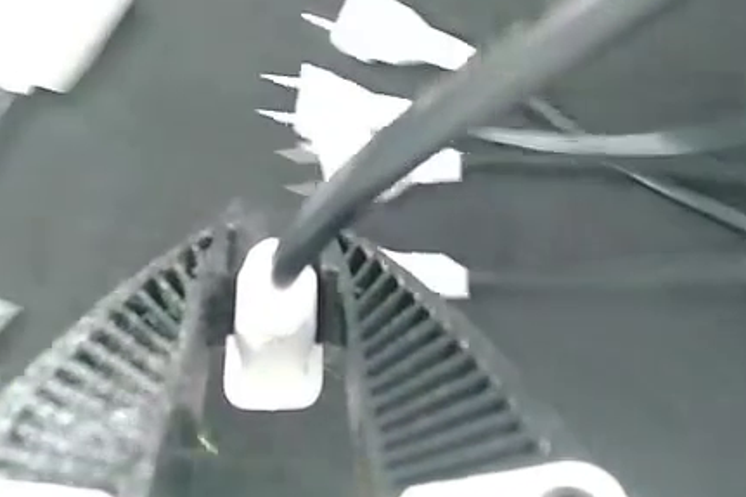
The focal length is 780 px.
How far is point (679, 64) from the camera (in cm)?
23.9
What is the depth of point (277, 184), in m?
0.262
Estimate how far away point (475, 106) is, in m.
0.078
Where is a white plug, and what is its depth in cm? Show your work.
Location: (376, 28)
Edge pixels: (375, 60), (402, 5)
Size in the image = sqrt((402 - 375)^2 + (60 - 5)^2) = 61 px
True size: about 2.1 cm
Distance = focal length * true size / size in the image = 780 * 2.1 / 61 = 26.9 cm
